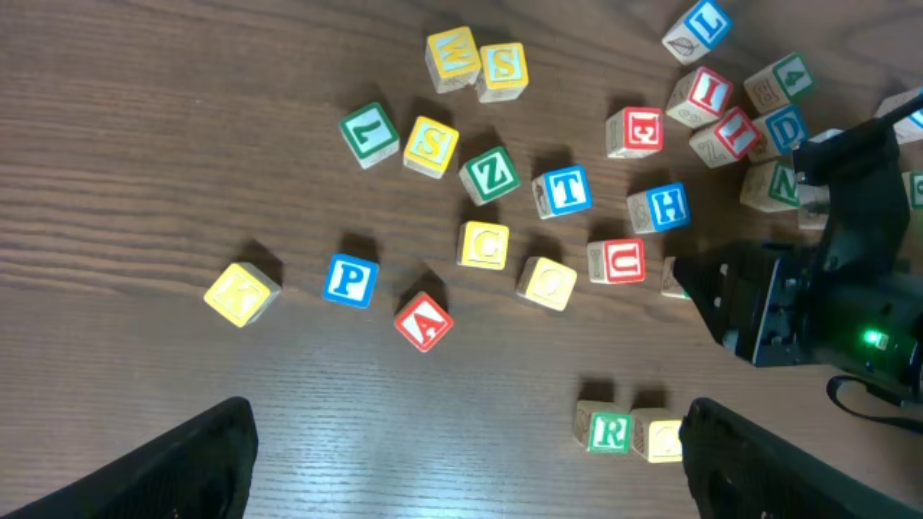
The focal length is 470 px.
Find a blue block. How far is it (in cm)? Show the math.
Position in the image: (351, 274)
Endpoints: (327, 275), (373, 287)
Span in pixels = √((373 - 327)² + (287 - 275)²) = 48 px
Actual span ≈ 3.1 cm
Distance from the camera = focal length × actual span / span in pixels = 470 × 3.1 / 48 = 30.4 cm
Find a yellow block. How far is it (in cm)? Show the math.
Position in the image: (485, 237)
Endpoints: (460, 242), (506, 248)
Span in pixels = √((506 - 460)² + (248 - 242)²) = 46 px
Actual span ≈ 3.2 cm
Distance from the camera = focal length × actual span / span in pixels = 470 × 3.2 / 46 = 32.7 cm
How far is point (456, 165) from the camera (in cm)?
34.8
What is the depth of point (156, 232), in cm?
31.8
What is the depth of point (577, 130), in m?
0.361
